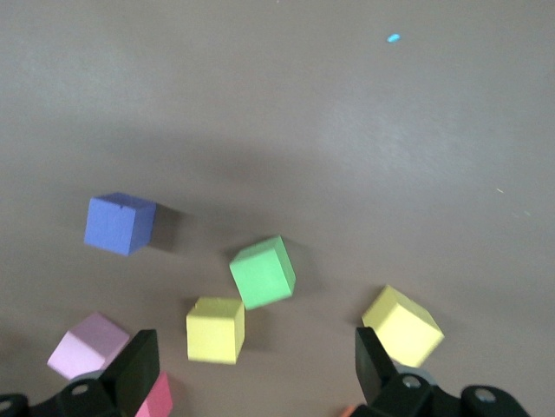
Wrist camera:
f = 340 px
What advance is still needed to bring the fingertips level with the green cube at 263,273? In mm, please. Around 224 mm to go.
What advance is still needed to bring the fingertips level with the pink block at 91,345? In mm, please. Around 264 mm to go.
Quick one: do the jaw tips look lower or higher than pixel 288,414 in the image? The jaw tips are higher in the image.
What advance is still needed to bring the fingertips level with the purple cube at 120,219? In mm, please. Around 240 mm to go.
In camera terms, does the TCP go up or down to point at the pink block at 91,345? Camera frame says down.
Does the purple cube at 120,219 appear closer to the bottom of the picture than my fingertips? No.
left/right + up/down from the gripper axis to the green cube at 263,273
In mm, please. Move 6 mm left and 40 mm down.
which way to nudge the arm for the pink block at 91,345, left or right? Pretty sure it's left.
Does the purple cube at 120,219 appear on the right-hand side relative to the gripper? no
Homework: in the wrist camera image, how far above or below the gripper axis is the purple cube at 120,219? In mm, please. Offset is 21 mm up.
